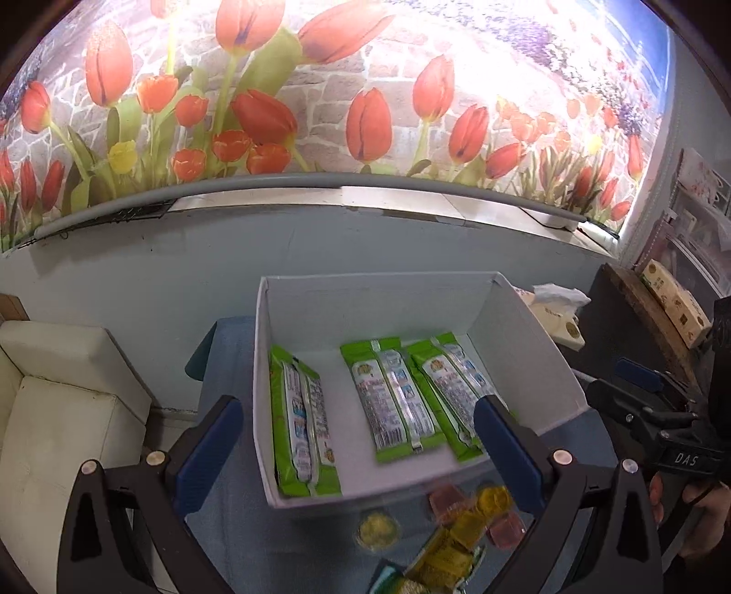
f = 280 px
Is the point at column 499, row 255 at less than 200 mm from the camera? No
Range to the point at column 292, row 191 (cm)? ~40.3 cm
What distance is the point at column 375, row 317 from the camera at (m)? ~0.330 m
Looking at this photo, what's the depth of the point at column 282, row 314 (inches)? ~11.6 in
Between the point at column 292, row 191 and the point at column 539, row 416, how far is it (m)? ~0.463 m
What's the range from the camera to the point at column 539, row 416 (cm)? ~25.8 cm
